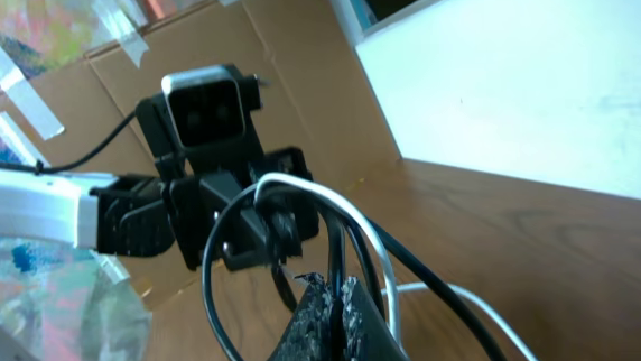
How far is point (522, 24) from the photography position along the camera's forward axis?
0.52m

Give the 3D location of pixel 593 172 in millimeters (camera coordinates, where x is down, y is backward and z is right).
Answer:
(-13, -533, 411)

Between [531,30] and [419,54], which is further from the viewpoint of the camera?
[419,54]

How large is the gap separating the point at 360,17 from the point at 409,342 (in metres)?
0.84

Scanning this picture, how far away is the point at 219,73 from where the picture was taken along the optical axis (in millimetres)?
222

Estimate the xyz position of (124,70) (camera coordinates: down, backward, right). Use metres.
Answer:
(-0.257, -0.852, -0.455)

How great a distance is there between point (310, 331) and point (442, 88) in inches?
30.19

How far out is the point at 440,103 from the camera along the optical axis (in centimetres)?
78.9

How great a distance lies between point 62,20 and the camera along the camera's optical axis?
31.84 inches

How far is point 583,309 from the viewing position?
1.264 ft

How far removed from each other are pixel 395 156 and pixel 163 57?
672mm

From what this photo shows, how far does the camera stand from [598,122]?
19.14 inches

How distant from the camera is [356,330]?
0.07 metres

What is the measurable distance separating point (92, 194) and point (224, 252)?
0.475 feet

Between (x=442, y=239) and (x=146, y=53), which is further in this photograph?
(x=146, y=53)

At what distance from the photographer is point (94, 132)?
0.85 metres

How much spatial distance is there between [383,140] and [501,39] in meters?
0.52

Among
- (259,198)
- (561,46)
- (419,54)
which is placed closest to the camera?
(259,198)

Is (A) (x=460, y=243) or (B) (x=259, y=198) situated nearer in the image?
(B) (x=259, y=198)

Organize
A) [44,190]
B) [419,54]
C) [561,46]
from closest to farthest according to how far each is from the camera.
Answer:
1. [44,190]
2. [561,46]
3. [419,54]

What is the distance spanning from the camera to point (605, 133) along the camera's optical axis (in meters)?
0.48

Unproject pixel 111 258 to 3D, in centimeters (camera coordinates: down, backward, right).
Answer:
(19.3, -90.5, -51.6)

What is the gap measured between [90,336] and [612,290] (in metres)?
1.07
